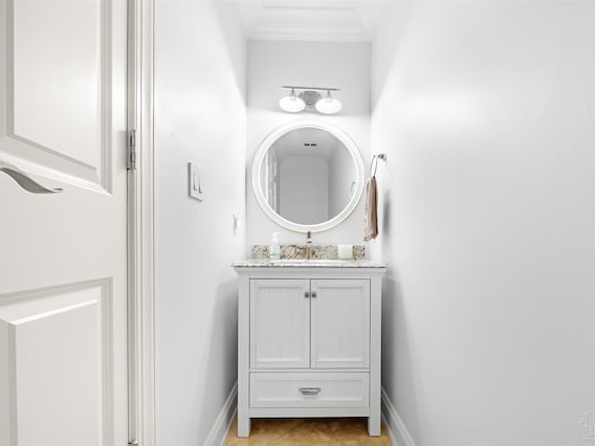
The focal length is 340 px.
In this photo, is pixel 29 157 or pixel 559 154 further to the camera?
pixel 559 154

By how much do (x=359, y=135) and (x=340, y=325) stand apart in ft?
4.42

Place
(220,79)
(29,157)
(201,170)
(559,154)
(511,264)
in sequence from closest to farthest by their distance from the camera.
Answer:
1. (29,157)
2. (559,154)
3. (511,264)
4. (201,170)
5. (220,79)

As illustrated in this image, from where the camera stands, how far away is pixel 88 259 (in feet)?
2.18

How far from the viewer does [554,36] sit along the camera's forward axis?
2.11ft

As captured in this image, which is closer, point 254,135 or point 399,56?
point 399,56

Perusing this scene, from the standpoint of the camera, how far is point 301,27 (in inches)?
92.3

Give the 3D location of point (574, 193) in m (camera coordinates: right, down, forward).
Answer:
(0.49, -0.05, 0.60)

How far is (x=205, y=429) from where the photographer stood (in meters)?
1.38

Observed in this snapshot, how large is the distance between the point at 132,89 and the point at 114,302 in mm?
499

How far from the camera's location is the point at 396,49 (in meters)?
1.74

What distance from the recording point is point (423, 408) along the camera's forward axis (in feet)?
4.22

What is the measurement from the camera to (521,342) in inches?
28.9

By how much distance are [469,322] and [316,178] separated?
1.63 meters

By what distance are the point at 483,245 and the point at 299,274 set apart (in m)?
1.00

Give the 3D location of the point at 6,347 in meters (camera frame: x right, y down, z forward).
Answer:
(-0.41, 0.17, 0.49)

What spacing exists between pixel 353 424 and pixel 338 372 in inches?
13.0

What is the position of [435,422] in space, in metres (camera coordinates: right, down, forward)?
(0.47, 0.68, 1.17)

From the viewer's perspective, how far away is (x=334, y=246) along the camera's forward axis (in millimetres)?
2388

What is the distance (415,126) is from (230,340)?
1.47 m

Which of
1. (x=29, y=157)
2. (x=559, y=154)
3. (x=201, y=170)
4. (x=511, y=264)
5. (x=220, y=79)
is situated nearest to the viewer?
(x=29, y=157)

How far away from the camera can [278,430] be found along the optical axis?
175cm

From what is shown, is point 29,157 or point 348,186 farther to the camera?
point 348,186
